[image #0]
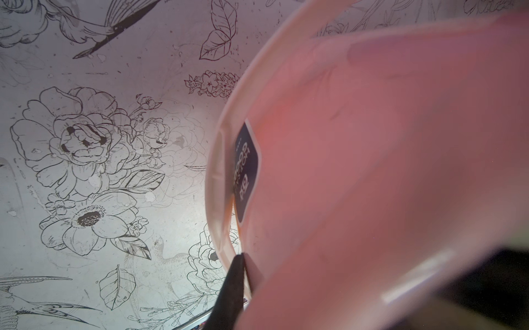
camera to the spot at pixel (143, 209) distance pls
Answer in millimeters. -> 221 mm
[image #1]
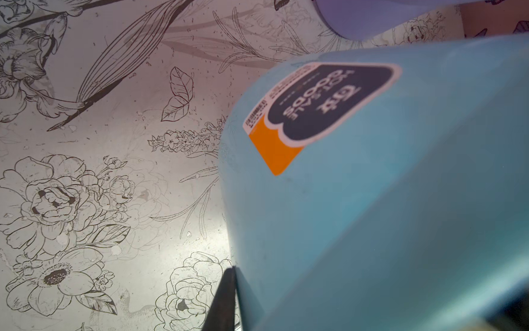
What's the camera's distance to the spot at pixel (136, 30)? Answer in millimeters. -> 229 mm
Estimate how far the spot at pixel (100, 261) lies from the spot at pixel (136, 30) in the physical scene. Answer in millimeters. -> 265 mm
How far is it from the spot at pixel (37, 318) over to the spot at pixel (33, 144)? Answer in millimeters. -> 188 mm
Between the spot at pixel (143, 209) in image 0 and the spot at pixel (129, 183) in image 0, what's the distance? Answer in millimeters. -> 33 mm
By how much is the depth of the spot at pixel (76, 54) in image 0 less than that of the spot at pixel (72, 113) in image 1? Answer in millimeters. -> 31 mm
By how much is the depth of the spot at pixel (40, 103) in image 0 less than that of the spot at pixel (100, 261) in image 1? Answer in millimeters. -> 50 mm
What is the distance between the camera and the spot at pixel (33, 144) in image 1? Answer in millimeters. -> 199 mm
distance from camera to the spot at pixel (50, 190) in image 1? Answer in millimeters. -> 207 mm
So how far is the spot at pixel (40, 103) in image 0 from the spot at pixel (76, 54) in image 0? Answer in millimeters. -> 57 mm
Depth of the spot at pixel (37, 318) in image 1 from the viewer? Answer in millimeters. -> 209 mm
